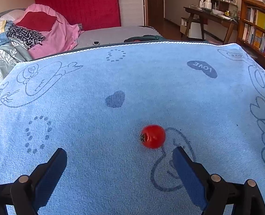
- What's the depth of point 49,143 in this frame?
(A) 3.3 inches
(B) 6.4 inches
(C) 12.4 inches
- B
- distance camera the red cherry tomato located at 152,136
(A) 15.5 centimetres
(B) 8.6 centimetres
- A
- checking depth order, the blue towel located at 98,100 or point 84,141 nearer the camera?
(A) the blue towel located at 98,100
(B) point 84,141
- B
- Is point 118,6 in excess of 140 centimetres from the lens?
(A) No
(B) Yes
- B
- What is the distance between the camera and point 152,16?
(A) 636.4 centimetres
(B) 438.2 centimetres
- B
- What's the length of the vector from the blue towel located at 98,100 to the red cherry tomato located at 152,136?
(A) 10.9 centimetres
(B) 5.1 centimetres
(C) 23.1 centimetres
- A
